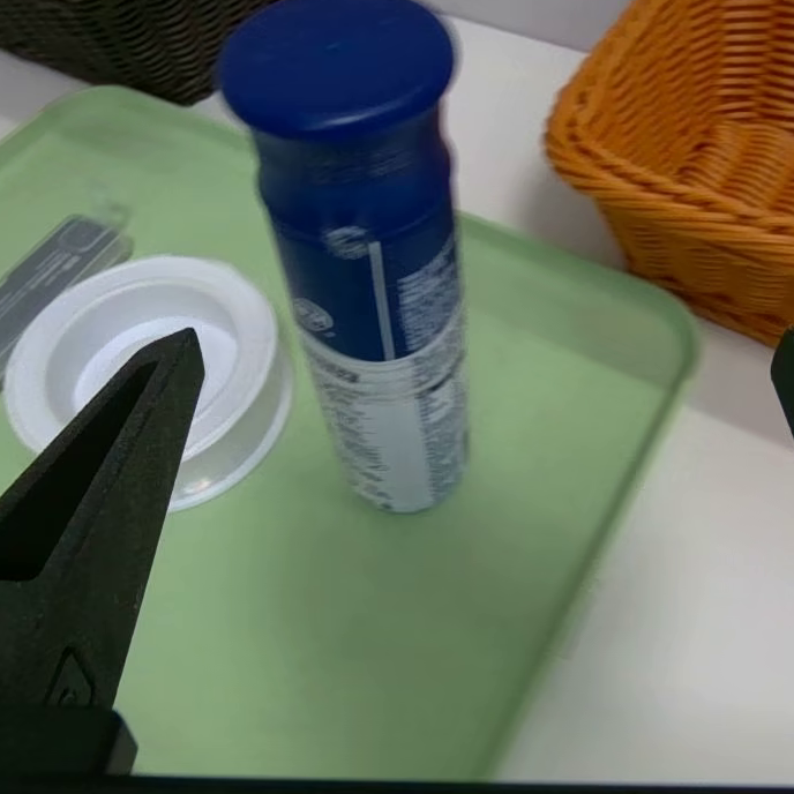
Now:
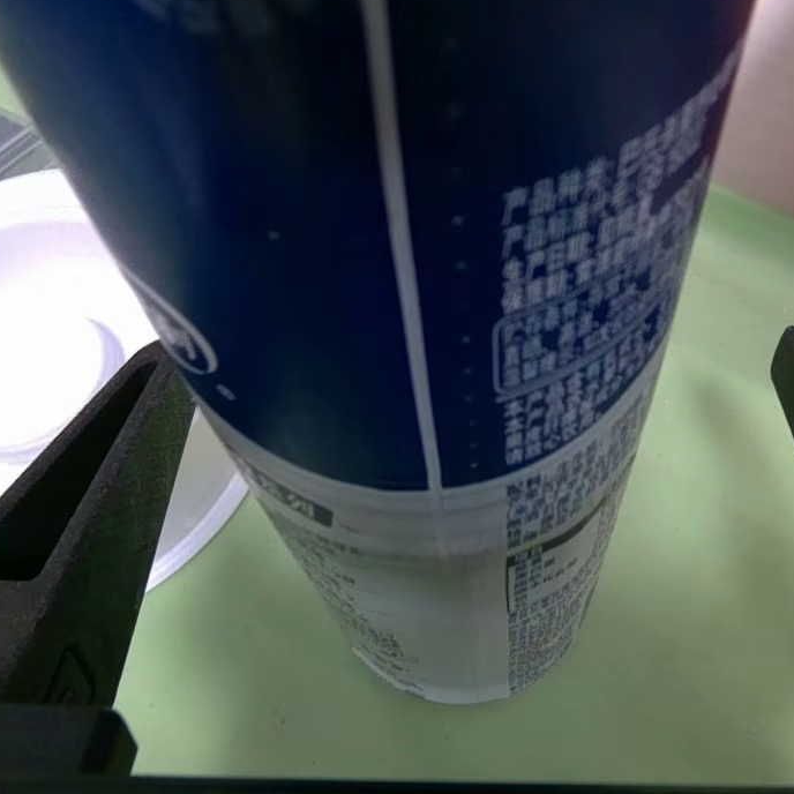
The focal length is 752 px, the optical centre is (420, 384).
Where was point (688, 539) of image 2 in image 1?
[519, 425]
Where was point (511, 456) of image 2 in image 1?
[411, 347]
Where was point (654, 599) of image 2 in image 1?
[503, 455]
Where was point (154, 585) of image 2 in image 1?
[236, 478]
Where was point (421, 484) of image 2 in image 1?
[384, 358]
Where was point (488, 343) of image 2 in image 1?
[397, 308]
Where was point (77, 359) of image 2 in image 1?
hidden
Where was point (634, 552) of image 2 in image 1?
[491, 434]
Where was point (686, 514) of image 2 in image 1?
[518, 413]
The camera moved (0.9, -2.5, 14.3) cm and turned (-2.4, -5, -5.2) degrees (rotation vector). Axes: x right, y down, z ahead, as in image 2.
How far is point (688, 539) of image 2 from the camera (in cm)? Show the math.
Same point in image 1: (519, 425)
Lens distortion: small
With the camera's turn undone = (519, 425) rotated by (2.4, 5, 5.2) degrees = (584, 406)
Shift in y = 406 − 539 = -133 px
Pixels from centre = 406 − 384 = 22 px
Depth = (focal length × move down − pixels from centre × move ahead) ÷ shift = (752 × (-2.5) − 22 × 14.3) ÷ (-133) = (-1880 − 314.6) ÷ (-133) = -2194.6 ÷ (-133) = 16.5 cm
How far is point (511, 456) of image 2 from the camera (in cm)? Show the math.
Same point in image 1: (411, 347)
Lens distortion: small
With the camera's turn undone = (411, 347) rotated by (2.4, 5, 5.2) degrees = (482, 318)
Shift in y = 318 − 456 = -138 px
Pixels from centre = 318 − 384 = -66 px
Depth = (focal length × move down − pixels from centre × move ahead) ÷ shift = (752 × (-2.5) − (-66) × 14.3) ÷ (-138) = (-1880 − (-943.8)) ÷ (-138) = -936.2 ÷ (-138) = 6.8 cm
